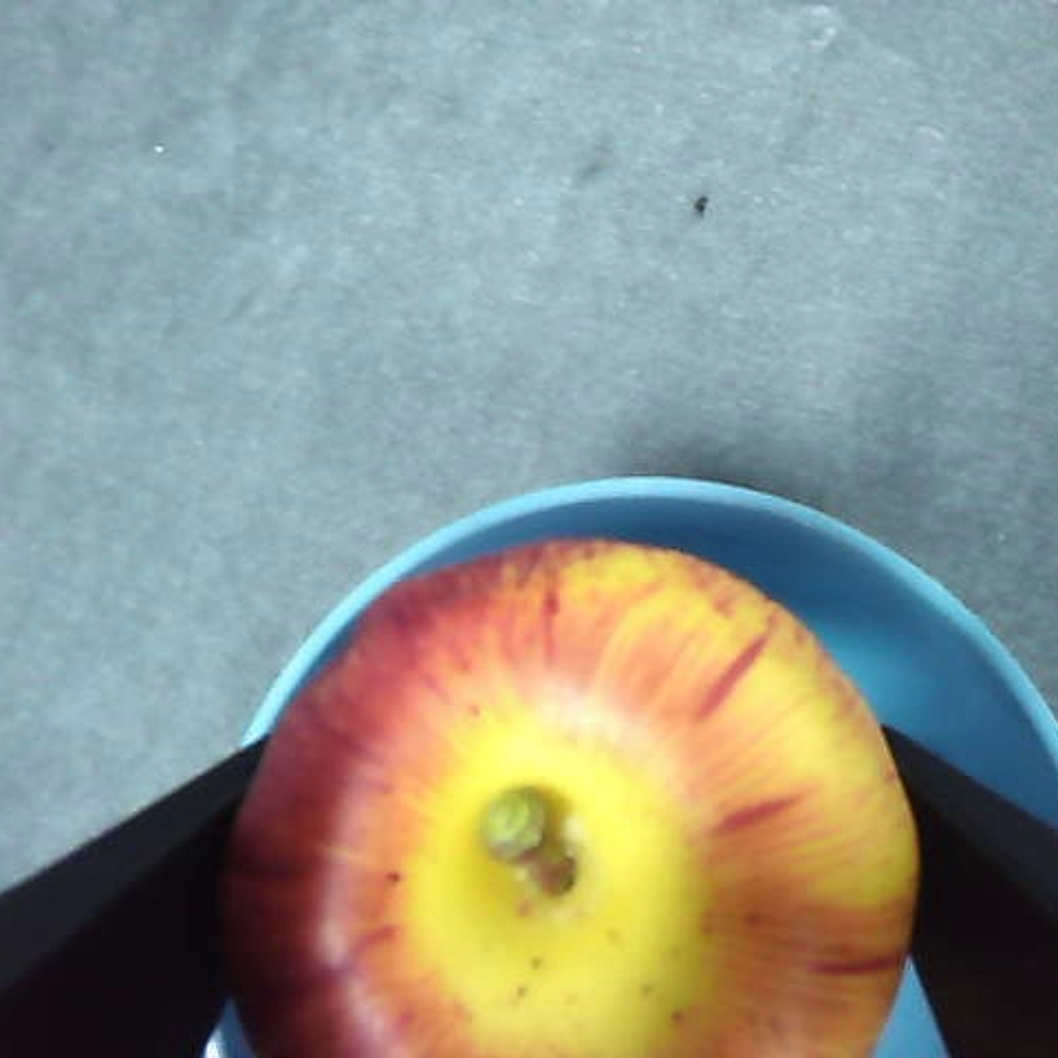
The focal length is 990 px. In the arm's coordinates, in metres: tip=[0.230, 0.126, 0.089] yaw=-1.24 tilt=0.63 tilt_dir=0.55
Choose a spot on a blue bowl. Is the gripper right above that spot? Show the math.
Blue bowl: at (737, 532)
Going straight down, the gripper lands at: (585, 764)
Gap right in the picture ~ 0.020 m
Gap up in the picture ~ 0.034 m
Picture right, in the arm's axes = (cos(yaw), sin(yaw)) = (cos(-1.24), sin(-1.24)) = (0.325, -0.946)
Picture up, in the arm's axes = (-sin(yaw), cos(yaw)) = (0.946, 0.325)
Move = gap right * picture right + gap up * picture up = 0.020 * (0.325, -0.946) + 0.034 * (0.946, 0.325) = (0.039, -0.008) m
Target = tip + move = (0.230, 0.126) + (0.039, -0.008) = (0.269, 0.118) m
Distance to move = sqrt(0.039**2 + (-0.008)**2) = 0.040 m
Lined up (within 0.02 m)? 0.040 >= 0.02, so no
